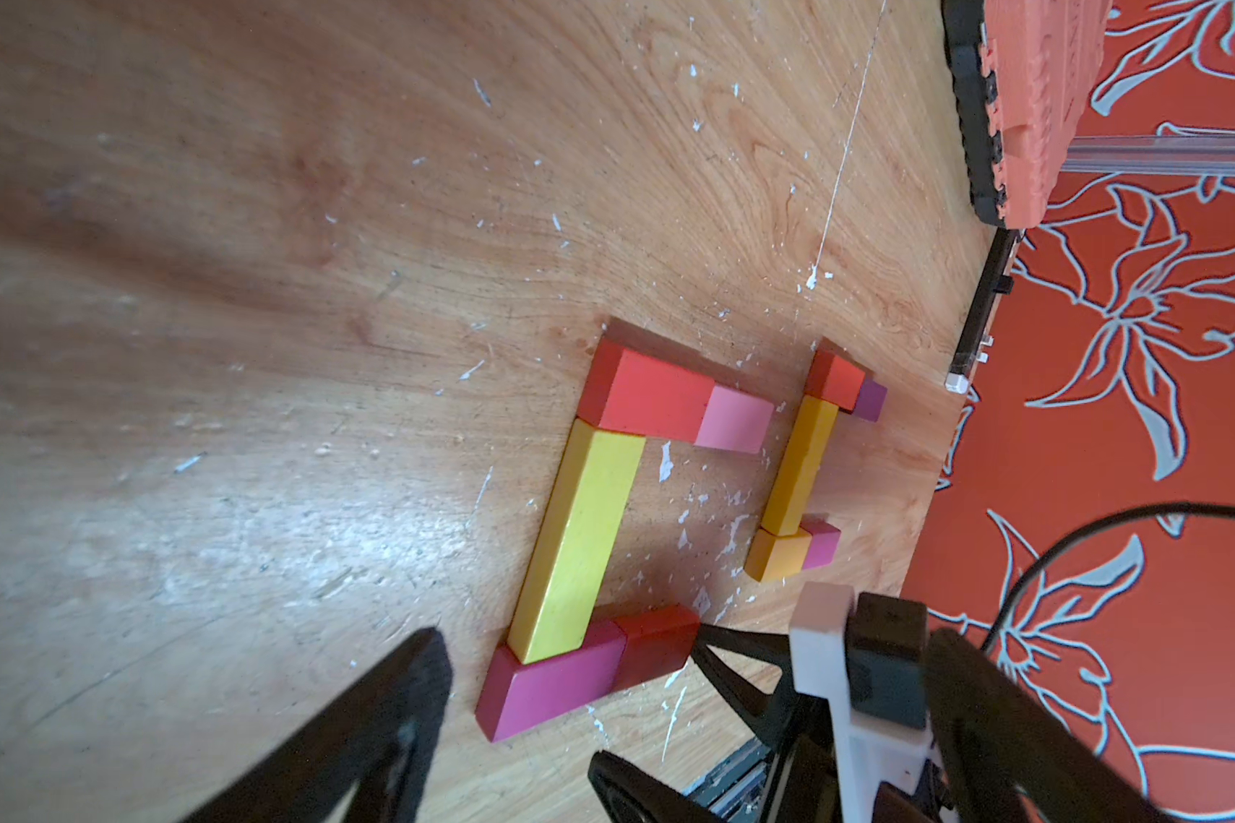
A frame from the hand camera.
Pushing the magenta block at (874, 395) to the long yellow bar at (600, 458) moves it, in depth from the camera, closer
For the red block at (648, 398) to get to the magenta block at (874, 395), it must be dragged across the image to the right.
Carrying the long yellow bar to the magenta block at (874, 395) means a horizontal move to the right in the frame.
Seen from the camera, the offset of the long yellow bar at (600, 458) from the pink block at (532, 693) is 27 millimetres to the right, 87 millimetres up and 5 millimetres back.
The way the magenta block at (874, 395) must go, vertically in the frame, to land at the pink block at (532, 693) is down.
